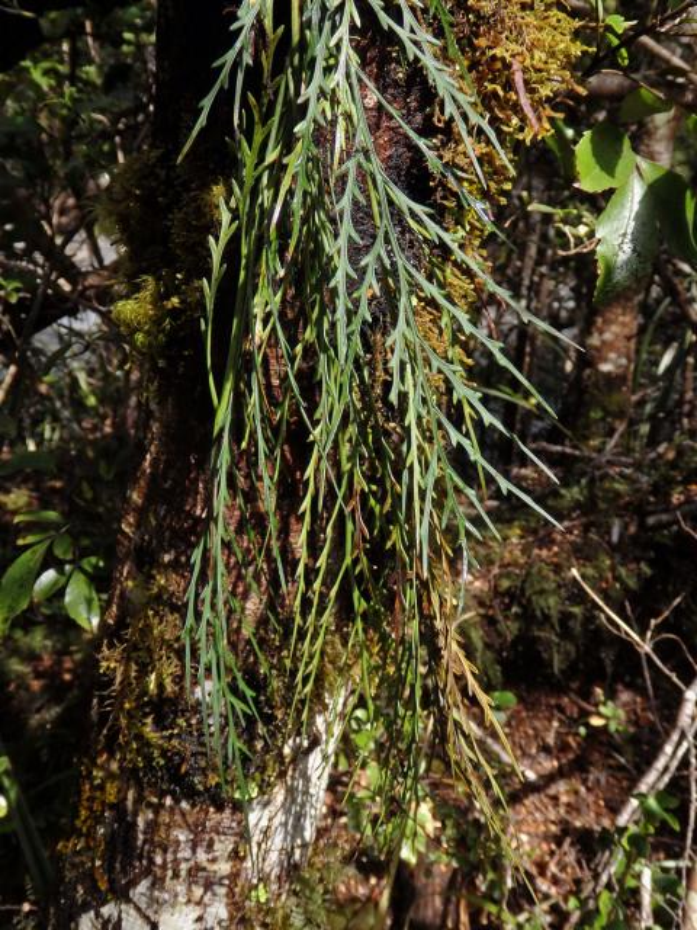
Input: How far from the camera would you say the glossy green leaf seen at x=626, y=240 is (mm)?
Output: 496 mm
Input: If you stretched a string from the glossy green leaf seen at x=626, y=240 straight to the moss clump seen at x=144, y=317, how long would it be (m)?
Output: 0.287 m
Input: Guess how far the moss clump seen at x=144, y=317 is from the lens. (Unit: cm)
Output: 47.4 cm
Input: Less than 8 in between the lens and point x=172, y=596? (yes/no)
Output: no
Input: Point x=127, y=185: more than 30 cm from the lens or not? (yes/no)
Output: yes
